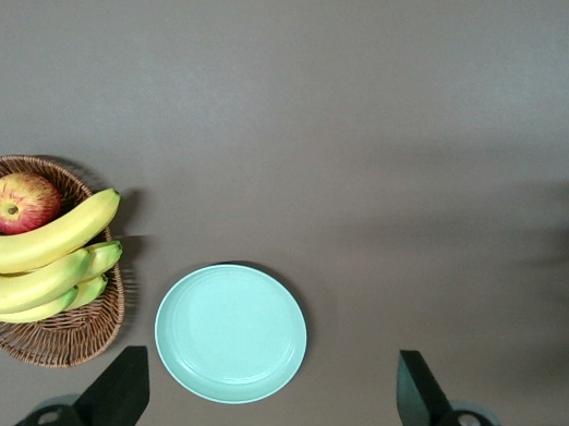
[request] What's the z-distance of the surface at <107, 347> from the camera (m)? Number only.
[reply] 0.556
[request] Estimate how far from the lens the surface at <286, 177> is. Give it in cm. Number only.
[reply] 53.1
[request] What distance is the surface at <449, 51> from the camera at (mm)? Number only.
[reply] 489
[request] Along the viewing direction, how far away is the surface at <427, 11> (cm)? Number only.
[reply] 48.1
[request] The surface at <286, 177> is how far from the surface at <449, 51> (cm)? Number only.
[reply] 24.5
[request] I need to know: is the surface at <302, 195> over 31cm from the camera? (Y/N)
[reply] Y.
